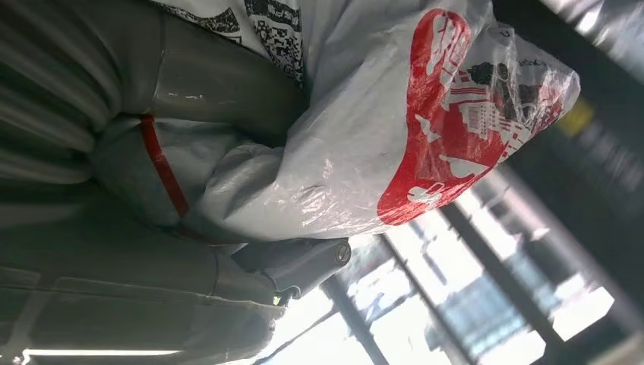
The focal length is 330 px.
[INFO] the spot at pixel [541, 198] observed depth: 292 mm
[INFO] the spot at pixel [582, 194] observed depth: 283 mm
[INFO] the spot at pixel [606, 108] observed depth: 288 mm
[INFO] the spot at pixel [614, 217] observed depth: 275 mm
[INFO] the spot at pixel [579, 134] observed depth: 291 mm
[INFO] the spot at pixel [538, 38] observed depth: 311 mm
